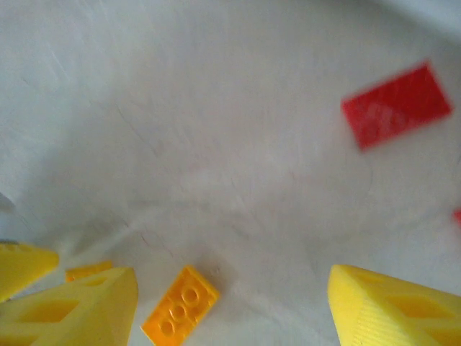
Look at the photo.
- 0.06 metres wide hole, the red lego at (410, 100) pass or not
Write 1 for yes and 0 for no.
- 1
